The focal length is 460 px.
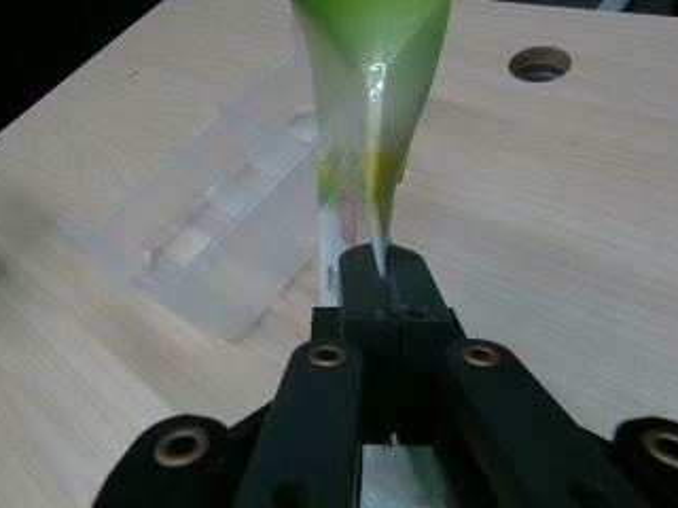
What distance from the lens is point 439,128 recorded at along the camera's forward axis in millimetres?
374

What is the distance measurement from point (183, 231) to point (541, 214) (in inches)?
10.79

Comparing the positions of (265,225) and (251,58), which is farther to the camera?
(251,58)

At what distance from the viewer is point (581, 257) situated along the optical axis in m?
0.28

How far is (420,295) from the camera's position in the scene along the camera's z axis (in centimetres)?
8.6

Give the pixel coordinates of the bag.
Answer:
(369, 117)

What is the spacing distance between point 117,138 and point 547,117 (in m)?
0.42

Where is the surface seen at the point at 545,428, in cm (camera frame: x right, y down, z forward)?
(2.5, 2.1, 5.6)

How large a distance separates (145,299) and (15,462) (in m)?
0.13

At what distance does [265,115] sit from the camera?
405 millimetres

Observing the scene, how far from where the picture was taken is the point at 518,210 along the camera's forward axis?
12.32 inches

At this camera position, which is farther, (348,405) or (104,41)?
(104,41)

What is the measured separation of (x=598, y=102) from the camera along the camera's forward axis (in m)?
0.35

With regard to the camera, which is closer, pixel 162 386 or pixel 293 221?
pixel 293 221

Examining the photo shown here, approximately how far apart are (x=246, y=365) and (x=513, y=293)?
174 mm

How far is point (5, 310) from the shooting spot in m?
0.39

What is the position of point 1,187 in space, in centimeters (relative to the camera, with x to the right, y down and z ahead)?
(-36.5, -7.2, 49.2)

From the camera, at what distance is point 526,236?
0.30 meters
